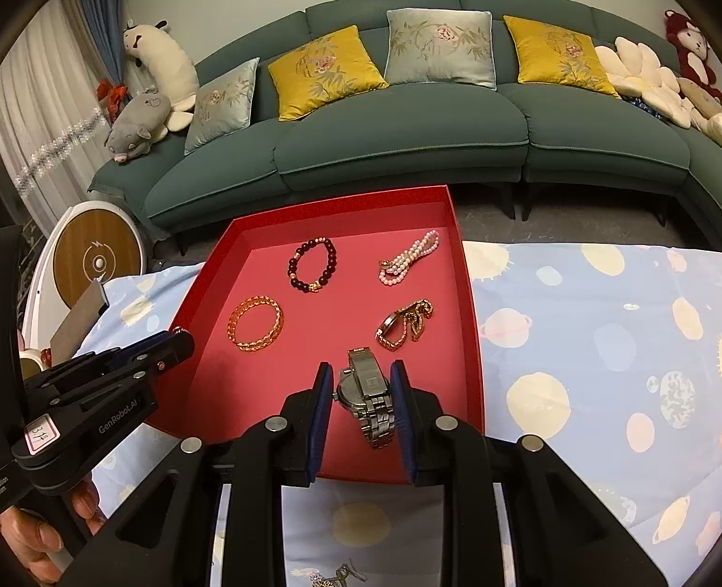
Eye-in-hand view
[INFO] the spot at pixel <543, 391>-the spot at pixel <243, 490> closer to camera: the spot at pixel <243, 490>
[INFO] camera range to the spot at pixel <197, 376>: 22.9 cm
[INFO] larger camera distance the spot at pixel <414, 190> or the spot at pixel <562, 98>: the spot at pixel <562, 98>
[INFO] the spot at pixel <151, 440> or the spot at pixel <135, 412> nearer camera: the spot at pixel <135, 412>
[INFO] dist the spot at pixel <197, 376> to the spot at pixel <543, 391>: 28.4 cm
